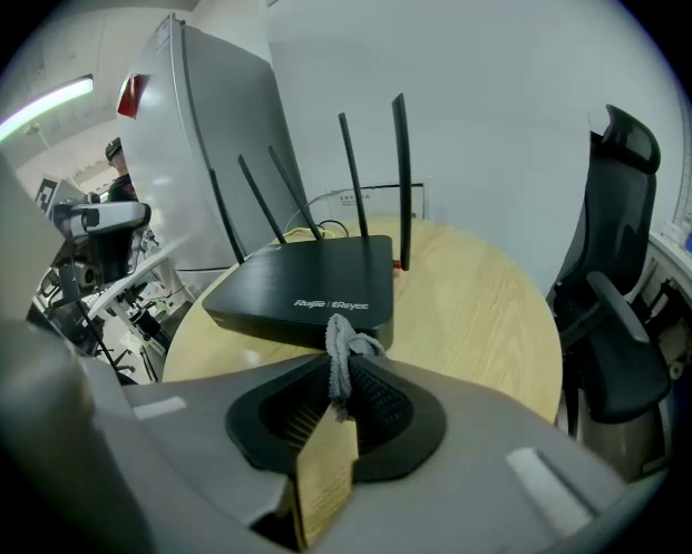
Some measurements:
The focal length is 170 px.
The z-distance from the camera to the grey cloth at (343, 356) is 10.4 cm.
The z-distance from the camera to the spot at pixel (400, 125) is 12.6 cm.
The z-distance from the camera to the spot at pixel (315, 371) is 8.7 cm.
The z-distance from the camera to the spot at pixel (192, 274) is 53.0 cm.
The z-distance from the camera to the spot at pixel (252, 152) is 44.7 cm.
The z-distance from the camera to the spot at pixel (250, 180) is 24.9 cm.
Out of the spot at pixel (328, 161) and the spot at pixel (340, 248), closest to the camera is the spot at pixel (340, 248).
